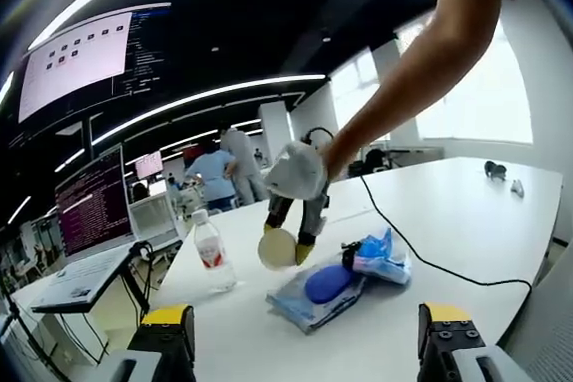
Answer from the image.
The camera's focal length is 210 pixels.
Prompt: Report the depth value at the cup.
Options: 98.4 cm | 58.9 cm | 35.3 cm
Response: 35.3 cm

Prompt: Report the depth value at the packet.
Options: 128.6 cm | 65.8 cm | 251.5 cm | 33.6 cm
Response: 33.6 cm

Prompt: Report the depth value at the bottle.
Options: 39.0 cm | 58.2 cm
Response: 39.0 cm

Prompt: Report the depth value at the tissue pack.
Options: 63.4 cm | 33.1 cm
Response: 33.1 cm

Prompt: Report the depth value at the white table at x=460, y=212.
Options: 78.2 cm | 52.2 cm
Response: 52.2 cm

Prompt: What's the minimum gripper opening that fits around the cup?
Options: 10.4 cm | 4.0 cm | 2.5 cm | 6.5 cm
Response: 6.5 cm

